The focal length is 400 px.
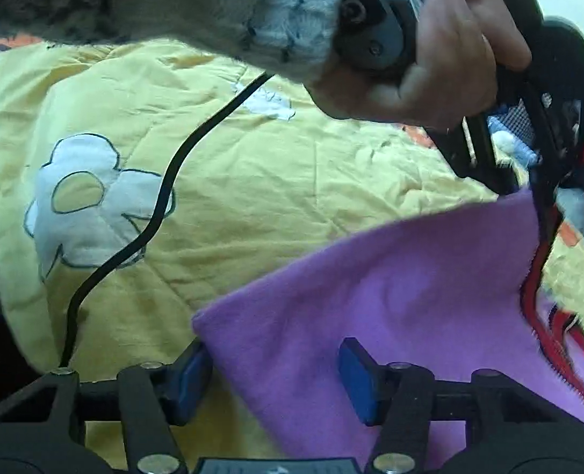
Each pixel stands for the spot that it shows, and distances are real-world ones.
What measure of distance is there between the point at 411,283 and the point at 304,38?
0.135 m

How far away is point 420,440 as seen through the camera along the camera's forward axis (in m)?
0.062

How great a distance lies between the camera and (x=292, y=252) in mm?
219

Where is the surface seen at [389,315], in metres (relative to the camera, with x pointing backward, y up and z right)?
(-0.193, -0.039, 0.049)

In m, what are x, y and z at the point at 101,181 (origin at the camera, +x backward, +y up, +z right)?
(-0.190, 0.029, -0.098)

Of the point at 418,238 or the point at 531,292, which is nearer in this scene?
the point at 418,238

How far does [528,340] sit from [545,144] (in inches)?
5.43

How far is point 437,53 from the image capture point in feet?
0.367

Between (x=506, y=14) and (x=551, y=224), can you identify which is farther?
(x=551, y=224)

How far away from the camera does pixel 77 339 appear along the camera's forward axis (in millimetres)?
132

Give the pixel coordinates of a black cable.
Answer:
(156, 216)

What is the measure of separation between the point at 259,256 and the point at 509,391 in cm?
14.6

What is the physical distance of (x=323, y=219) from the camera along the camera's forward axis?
25.9 cm

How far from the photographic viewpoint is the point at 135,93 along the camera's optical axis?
0.261 metres

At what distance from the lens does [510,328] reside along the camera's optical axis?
0.788ft

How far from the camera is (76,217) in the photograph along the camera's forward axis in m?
0.168

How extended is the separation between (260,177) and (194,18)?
0.476ft

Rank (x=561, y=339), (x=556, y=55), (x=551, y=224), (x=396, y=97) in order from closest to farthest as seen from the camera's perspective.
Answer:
(x=396, y=97) → (x=556, y=55) → (x=551, y=224) → (x=561, y=339)
